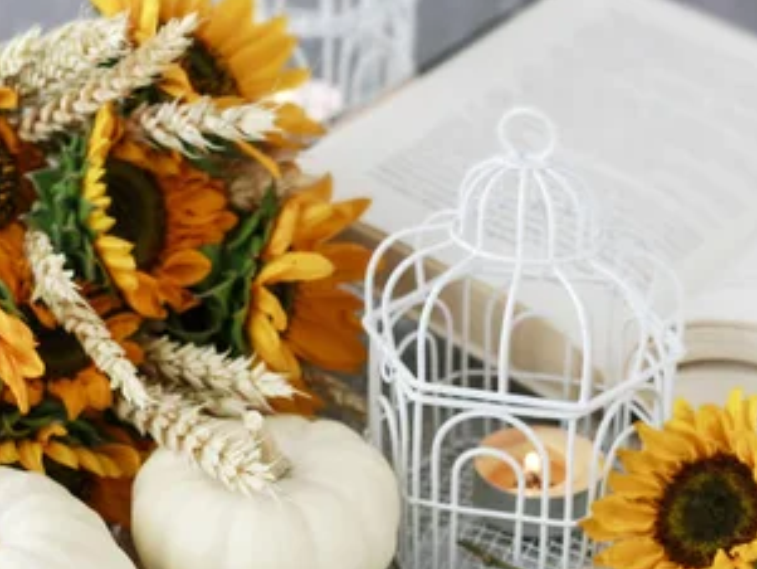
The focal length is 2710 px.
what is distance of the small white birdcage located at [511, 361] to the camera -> About 80.7 centimetres.
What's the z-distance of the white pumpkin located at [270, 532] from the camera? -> About 69.2 centimetres.
